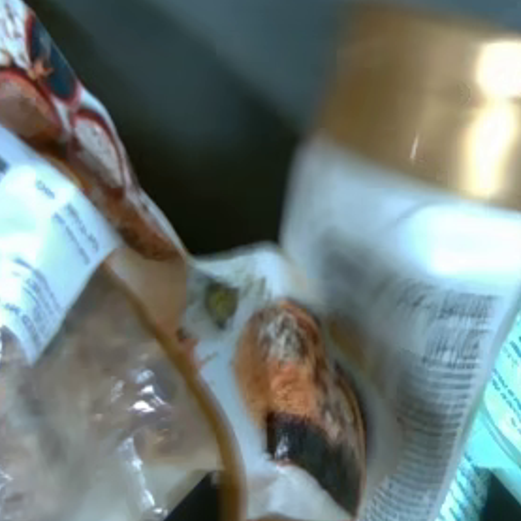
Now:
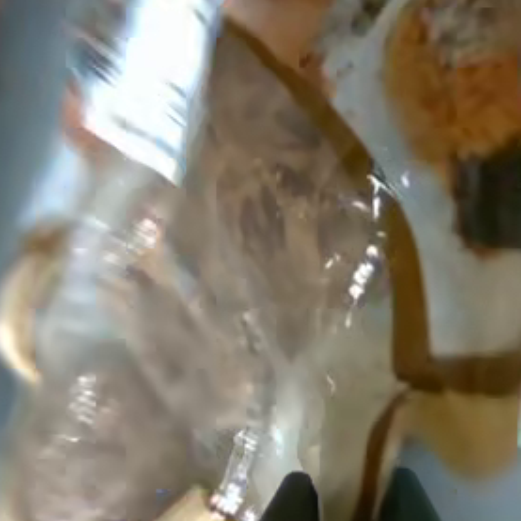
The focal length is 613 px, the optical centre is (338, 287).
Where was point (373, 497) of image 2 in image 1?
on the gripper
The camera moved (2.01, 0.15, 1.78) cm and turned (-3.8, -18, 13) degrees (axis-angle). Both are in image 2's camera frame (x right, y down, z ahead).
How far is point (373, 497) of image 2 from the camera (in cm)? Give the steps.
Match in image 1: it moves with the camera, so can't triangulate
Estimated depth ~ 8.3 cm
